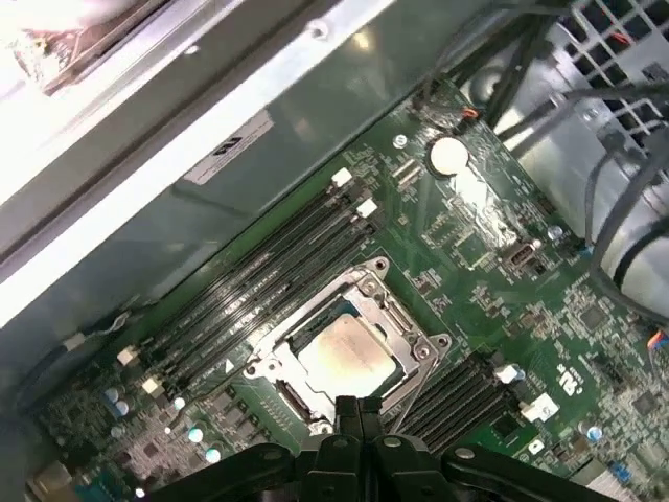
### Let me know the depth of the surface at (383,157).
It's about 0.231 m away.

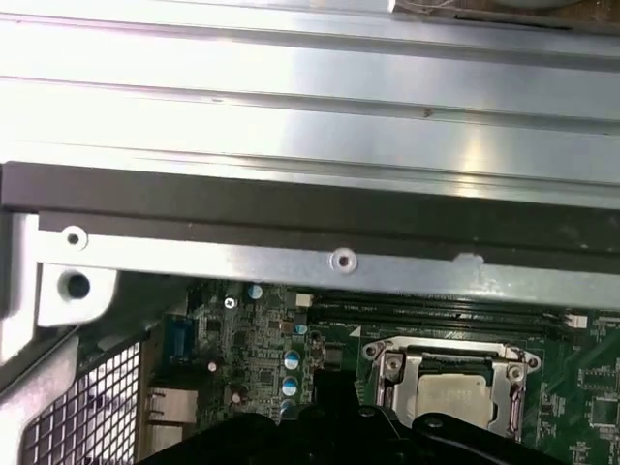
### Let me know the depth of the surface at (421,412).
It's about 0.212 m away.

